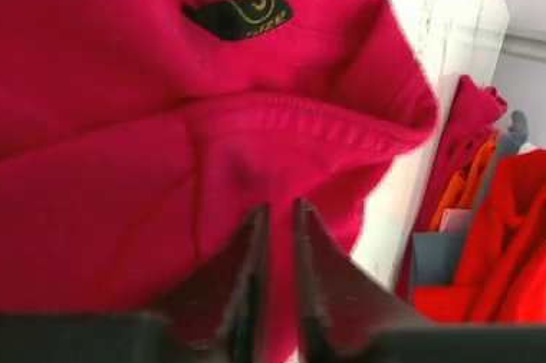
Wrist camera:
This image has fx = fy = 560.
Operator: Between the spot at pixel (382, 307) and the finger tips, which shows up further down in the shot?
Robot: the spot at pixel (382, 307)
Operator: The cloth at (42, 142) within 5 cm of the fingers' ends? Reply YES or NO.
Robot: NO
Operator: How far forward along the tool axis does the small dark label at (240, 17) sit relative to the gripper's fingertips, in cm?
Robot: 0.6
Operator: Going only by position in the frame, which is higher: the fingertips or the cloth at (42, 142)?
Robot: the cloth at (42, 142)
